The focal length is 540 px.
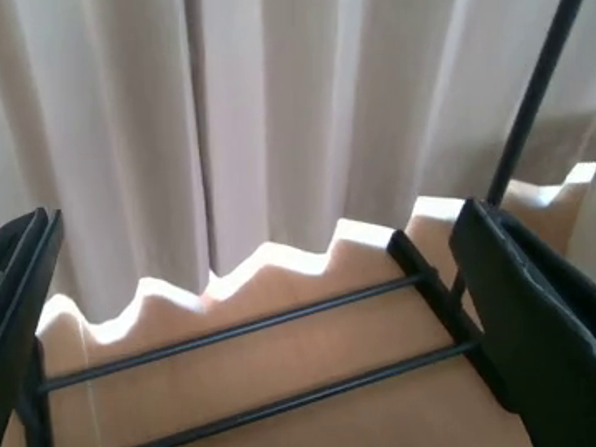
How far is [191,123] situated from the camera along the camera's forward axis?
30.95 inches

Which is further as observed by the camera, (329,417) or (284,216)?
(284,216)

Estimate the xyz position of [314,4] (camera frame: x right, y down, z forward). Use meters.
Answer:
(0.020, -0.302, 0.779)

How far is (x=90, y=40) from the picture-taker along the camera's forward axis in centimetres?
70.7

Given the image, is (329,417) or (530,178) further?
(530,178)

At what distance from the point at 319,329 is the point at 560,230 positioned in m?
0.583

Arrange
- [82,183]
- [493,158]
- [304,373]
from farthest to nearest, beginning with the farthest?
[493,158] > [304,373] > [82,183]

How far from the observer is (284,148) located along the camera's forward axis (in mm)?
953

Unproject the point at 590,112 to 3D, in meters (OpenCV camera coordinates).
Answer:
(0.567, -0.218, 1.181)

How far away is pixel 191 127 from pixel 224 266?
338 millimetres

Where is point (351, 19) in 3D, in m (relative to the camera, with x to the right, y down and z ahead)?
(0.075, -0.303, 0.845)

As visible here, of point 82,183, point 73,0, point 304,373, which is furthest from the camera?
point 304,373

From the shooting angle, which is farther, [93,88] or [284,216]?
[284,216]

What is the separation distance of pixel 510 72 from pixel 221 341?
70.3 centimetres

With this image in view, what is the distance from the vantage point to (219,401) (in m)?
0.896

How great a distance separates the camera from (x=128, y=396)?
0.892 meters

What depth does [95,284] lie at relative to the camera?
2.987 feet

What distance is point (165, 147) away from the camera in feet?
2.670

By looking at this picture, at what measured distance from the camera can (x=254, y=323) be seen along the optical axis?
3.302ft

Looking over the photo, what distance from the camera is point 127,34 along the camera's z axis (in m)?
0.705

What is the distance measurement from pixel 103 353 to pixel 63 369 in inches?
2.96

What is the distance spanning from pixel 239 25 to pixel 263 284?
51.1cm

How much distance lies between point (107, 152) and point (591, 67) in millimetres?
898
